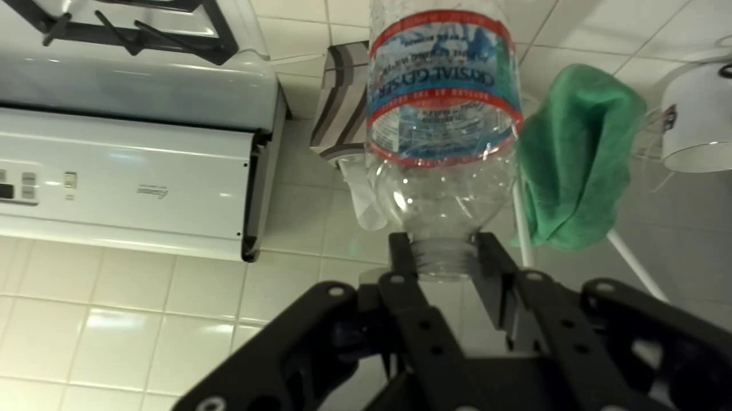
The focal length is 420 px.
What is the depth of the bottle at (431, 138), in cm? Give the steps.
Actual size ≈ 5.7 cm
Edges: (366, 138), (516, 140)
Size in pixels = √((516 − 366)² + (140 − 138)²) = 150 px
Distance from the camera = focal length × actual size / size in pixels = 420 × 5.7 / 150 = 16.0 cm
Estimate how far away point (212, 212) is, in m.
0.545
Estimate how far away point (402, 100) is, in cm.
15.6
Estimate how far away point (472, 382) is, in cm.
7.6
